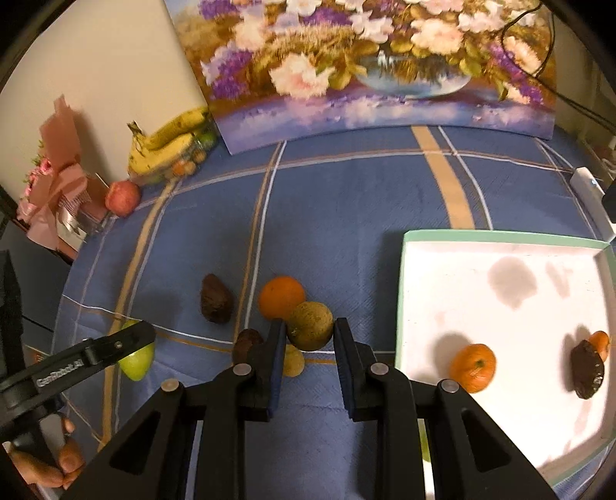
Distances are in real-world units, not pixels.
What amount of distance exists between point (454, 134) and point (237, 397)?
0.372 metres

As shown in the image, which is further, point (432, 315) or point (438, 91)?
point (438, 91)

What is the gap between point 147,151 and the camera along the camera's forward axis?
36.3 centimetres

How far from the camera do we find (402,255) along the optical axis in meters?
0.166

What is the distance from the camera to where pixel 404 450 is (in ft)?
0.129

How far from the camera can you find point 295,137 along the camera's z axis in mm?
324

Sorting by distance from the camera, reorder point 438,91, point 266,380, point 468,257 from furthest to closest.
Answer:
point 438,91
point 468,257
point 266,380

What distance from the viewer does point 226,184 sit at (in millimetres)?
315

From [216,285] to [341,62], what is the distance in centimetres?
31.4

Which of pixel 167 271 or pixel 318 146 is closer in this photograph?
pixel 167 271

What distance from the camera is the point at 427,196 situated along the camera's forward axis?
0.212 metres

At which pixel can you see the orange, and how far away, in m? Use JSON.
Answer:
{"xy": [280, 296], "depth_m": 0.180}

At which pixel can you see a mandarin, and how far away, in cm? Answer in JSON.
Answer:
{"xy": [472, 367], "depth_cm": 11.4}

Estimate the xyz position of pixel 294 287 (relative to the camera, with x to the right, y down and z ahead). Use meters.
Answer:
(-0.010, 0.019, 0.186)

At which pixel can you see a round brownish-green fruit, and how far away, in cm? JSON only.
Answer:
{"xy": [310, 325], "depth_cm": 11.5}

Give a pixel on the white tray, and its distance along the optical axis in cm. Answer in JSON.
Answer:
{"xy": [501, 240], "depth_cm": 15.5}

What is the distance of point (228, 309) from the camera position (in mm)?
205

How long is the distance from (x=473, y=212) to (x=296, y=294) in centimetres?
18.9

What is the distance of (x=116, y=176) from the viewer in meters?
0.476

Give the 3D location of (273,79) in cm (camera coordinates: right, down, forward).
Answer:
(-4.6, -25.8, 25.2)

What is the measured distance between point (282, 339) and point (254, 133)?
0.331 meters
